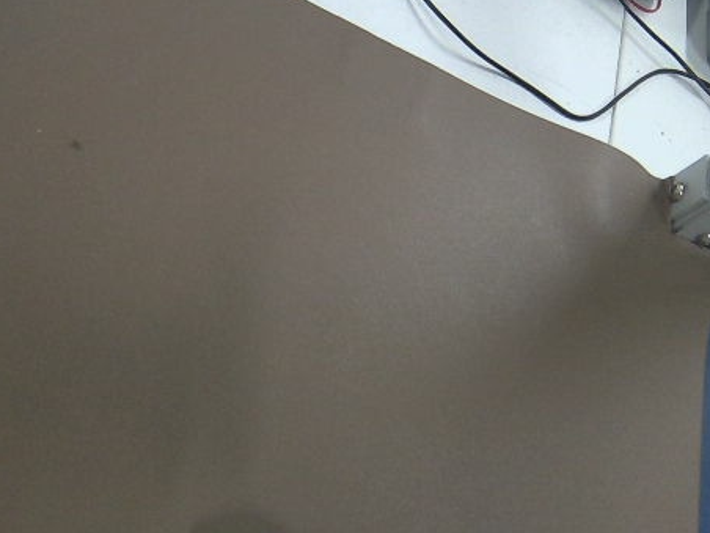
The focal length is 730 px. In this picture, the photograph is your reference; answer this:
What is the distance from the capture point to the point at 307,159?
0.952 feet

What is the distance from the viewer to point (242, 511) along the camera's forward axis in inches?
8.95

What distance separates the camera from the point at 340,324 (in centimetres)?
26.6

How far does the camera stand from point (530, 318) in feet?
0.986

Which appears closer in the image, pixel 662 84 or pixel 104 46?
pixel 104 46

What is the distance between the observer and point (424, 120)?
0.322m

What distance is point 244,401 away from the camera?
0.792ft

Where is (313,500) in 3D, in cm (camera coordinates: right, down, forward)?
(-1.4, 7.6, 23.7)

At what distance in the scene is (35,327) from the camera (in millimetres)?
225

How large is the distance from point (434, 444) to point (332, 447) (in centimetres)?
3.9

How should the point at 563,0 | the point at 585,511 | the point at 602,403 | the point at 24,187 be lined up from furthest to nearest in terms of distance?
the point at 563,0
the point at 602,403
the point at 585,511
the point at 24,187

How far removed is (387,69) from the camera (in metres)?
0.326

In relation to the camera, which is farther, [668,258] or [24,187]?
[668,258]

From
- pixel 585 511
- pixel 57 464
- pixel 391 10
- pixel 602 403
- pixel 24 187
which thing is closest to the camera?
pixel 57 464

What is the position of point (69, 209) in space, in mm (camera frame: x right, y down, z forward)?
(-97, -19, 244)

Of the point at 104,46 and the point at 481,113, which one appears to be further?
the point at 481,113

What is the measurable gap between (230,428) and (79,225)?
0.281 ft

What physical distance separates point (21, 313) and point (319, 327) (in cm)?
10.0

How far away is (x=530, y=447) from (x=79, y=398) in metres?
0.162

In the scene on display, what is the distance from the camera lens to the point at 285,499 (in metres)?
0.234

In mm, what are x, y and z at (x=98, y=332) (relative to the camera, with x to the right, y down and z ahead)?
(-83, 21, 232)

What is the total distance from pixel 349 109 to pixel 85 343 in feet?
0.482

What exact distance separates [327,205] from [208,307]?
2.58 inches
